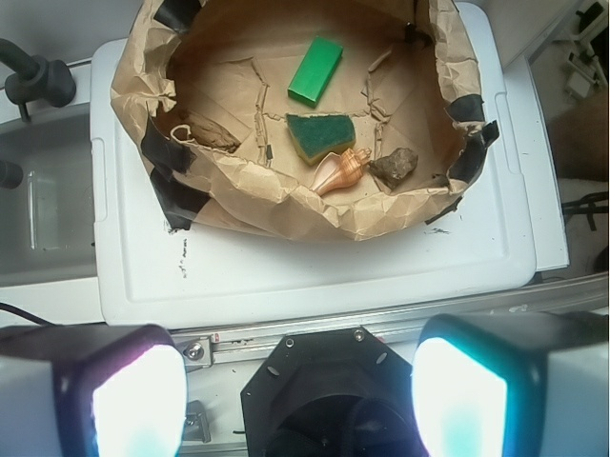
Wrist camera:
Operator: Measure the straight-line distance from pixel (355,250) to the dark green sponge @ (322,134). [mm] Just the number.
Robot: 109
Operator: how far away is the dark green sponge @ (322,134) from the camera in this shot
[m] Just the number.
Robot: 0.273
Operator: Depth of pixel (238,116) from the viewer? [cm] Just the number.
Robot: 29.6
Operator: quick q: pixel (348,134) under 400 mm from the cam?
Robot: Yes.
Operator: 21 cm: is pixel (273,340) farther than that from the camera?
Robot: Yes.
